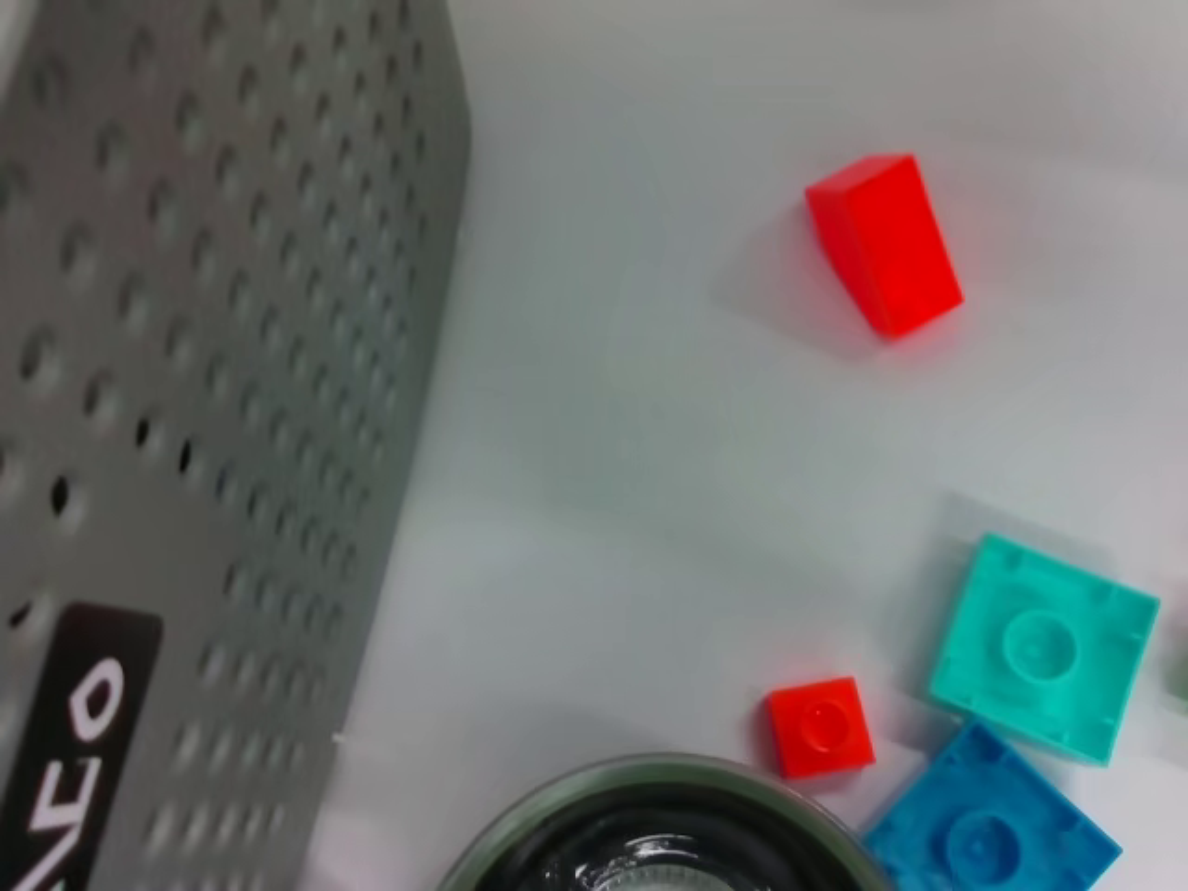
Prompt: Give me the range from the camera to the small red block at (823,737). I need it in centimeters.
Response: ~19.9cm

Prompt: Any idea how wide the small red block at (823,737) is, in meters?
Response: ~0.015m

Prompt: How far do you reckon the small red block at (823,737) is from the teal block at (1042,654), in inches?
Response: ~1.6in

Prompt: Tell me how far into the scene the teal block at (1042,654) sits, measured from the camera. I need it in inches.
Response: ~7.9in

